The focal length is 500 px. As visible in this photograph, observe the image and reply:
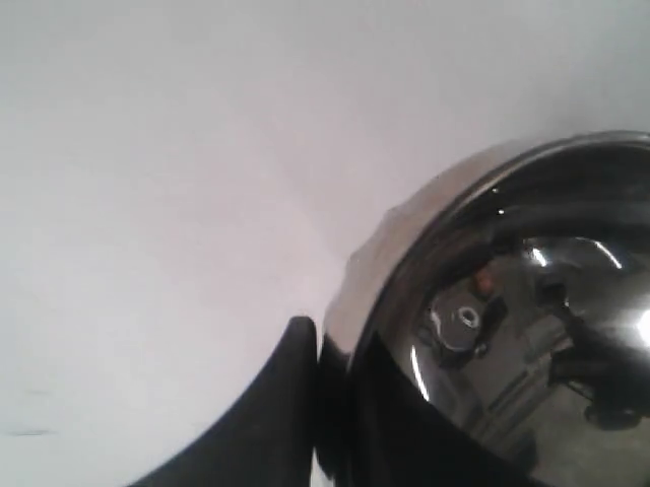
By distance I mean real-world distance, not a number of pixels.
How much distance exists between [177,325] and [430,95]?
0.147 metres

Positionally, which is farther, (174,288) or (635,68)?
(635,68)

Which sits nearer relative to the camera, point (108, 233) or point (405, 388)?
point (405, 388)

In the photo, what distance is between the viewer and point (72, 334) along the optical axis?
0.667 ft

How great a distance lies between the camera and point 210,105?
0.203 m

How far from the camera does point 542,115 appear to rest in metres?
0.230

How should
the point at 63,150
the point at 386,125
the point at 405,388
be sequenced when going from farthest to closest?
the point at 386,125 > the point at 63,150 > the point at 405,388

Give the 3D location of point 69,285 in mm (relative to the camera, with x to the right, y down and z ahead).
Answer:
(-101, 26, 201)

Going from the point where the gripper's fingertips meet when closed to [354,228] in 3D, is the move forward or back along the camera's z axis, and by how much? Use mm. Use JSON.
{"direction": "forward", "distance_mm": 100}

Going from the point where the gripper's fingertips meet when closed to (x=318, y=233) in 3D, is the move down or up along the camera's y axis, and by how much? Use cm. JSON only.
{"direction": "up", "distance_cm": 2.6}

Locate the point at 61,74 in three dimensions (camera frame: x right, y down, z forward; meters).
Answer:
(-0.099, -0.055, 0.190)

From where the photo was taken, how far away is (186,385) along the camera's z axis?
21.3 centimetres

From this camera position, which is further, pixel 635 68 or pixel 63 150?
pixel 635 68

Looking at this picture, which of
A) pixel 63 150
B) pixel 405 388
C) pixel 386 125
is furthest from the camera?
pixel 386 125

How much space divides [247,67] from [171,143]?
4.4 centimetres

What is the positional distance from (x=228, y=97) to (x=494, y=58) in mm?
119

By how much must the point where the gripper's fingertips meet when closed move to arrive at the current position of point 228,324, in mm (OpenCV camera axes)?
(-42, 12, 94)

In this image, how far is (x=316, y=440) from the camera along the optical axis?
0.228 feet

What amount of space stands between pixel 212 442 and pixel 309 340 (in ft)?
0.118

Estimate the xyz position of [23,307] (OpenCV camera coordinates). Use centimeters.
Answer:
(-11.8, 3.4, 19.9)

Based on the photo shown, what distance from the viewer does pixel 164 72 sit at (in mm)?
197

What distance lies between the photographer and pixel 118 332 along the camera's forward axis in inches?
8.12

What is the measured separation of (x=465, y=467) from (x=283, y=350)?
0.044 m

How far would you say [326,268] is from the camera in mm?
219

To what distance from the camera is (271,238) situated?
0.702 feet

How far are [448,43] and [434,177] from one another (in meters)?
0.058

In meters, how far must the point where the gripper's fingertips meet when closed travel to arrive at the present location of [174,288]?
0.109
